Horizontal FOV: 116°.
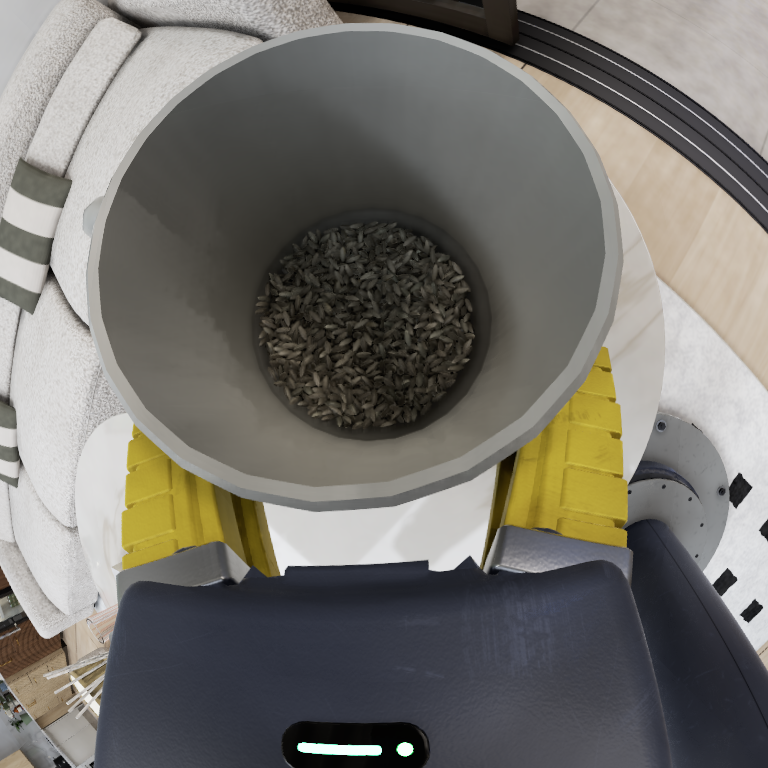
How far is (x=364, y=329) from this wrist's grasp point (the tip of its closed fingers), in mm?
14

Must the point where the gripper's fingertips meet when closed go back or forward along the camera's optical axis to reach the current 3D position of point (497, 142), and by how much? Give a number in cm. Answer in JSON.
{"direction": "back", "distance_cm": 6.1}

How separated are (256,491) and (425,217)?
0.455ft

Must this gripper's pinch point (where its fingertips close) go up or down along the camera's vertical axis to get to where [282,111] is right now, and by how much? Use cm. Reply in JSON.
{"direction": "up", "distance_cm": 6.1}

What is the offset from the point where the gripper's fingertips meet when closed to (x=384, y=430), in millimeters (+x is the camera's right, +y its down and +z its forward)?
(7, 38, 10)

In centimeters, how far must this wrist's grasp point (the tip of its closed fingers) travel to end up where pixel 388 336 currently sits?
1.4

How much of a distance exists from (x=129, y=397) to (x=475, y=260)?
13.7 cm

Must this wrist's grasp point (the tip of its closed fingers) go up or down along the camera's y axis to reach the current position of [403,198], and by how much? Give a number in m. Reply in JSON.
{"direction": "up", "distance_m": 0.059}

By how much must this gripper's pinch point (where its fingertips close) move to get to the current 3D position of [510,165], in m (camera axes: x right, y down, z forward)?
(0.041, -0.041, -0.058)

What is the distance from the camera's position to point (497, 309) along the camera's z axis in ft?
0.465

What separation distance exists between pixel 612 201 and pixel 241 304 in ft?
0.435

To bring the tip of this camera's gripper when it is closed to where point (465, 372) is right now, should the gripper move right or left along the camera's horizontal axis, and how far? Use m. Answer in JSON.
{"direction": "right", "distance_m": 0.041}

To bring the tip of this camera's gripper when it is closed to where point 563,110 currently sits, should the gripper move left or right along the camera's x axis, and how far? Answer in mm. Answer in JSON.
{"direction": "right", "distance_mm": 44}

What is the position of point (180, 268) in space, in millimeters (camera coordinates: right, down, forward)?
(-59, -34, 96)

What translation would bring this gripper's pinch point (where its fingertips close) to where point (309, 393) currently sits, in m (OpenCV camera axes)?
(-0.025, 0.022, 0.011)

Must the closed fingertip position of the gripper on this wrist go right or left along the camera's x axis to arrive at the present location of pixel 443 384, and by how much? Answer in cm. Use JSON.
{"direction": "right", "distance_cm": 3.1}

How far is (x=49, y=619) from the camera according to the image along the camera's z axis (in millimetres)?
1236

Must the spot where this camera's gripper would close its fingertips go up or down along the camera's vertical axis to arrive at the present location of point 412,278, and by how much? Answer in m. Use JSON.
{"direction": "up", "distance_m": 0.027}

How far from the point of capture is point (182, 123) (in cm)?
7.0

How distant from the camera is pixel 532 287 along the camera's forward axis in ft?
0.327
